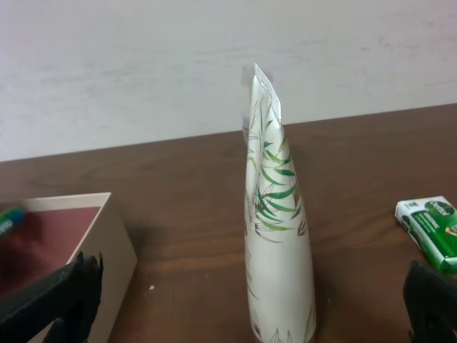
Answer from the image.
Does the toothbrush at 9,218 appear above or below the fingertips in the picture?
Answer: In the picture, the toothbrush at 9,218 is above the fingertips.
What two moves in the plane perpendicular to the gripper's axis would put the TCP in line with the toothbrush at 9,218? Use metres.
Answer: The alignment correction needed for the toothbrush at 9,218 in the gripper frame is 0.23 m left and 0.09 m down.
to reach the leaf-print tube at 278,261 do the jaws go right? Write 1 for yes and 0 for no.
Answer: 1
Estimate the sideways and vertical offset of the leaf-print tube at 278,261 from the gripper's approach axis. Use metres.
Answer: In the tool frame, pointing the fingers straight at the leaf-print tube at 278,261 calls for a shift of 0.02 m right and 0.05 m down.
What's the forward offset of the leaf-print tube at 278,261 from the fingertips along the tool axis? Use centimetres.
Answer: 7 cm forward.
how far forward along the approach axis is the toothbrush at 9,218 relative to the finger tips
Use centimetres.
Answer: 17 cm from the fingertips.
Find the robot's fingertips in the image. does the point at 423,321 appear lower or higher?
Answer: In the image, the point at 423,321 appears lower than the robot's fingertips.
